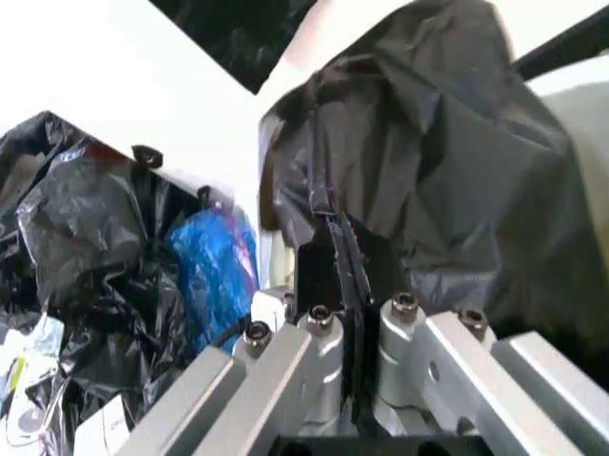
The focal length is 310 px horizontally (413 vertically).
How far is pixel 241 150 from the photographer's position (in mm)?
629

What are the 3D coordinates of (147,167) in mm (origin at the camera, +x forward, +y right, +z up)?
(686, -346, 105)

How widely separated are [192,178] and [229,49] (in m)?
0.39

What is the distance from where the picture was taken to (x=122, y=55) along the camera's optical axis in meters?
0.47

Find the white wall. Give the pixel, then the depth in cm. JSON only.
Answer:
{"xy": [124, 67], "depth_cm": 49.3}

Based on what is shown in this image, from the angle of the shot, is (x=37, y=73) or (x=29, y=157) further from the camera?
(x=29, y=157)

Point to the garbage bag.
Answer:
(446,171)

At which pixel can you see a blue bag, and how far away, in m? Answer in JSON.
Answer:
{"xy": [213, 270], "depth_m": 0.618}

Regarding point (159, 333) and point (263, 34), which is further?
point (159, 333)

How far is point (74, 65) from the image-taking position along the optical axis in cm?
49.5

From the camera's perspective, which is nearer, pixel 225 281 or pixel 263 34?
pixel 263 34

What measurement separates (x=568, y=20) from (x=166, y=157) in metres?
0.69

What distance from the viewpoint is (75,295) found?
20.89 inches

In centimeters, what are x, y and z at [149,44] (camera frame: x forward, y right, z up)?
(45.8, -22.8, 20.9)

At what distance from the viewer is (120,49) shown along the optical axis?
1.533 feet

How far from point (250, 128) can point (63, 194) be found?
0.38m

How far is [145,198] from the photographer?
0.66m

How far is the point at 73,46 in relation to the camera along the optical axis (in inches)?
18.46

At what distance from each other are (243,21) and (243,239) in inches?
13.78

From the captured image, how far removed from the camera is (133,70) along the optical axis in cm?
49.6
